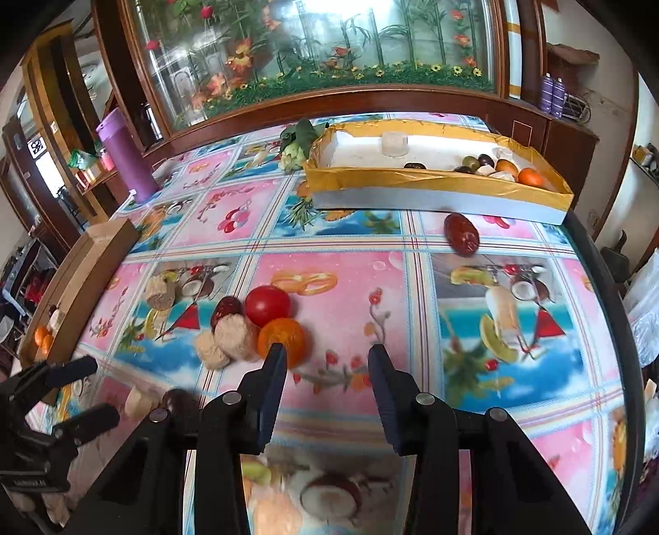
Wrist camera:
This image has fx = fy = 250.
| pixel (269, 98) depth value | 97.3 centimeters |
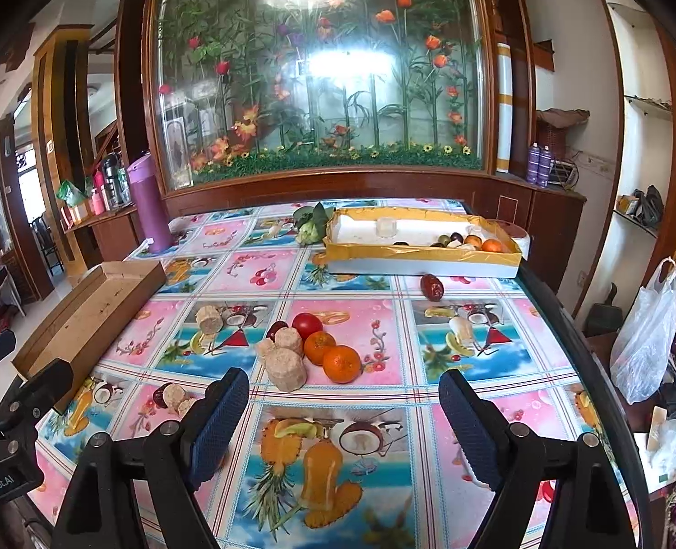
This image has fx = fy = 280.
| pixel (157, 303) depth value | 36.1 centimeters |
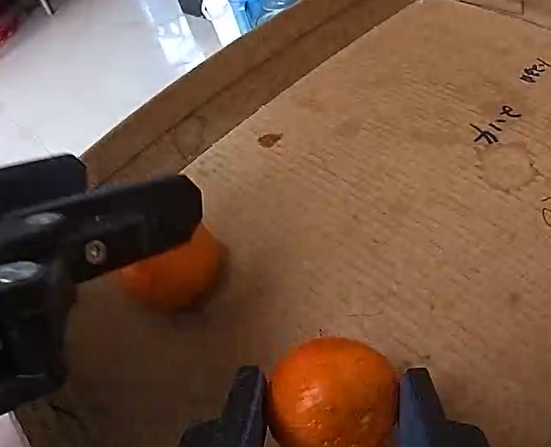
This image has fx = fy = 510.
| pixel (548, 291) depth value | 14.5 centimeters |
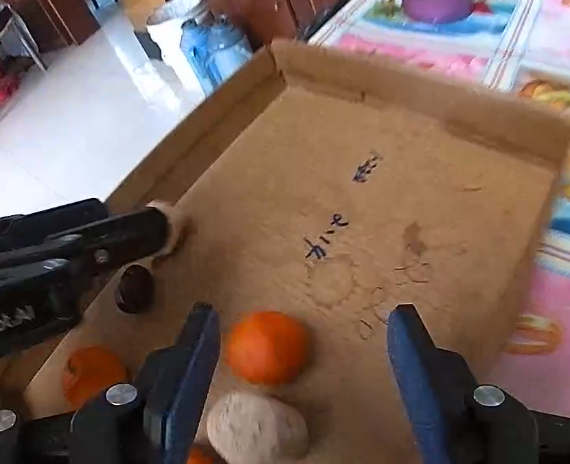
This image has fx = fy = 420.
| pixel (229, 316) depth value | 20.3 centimeters |
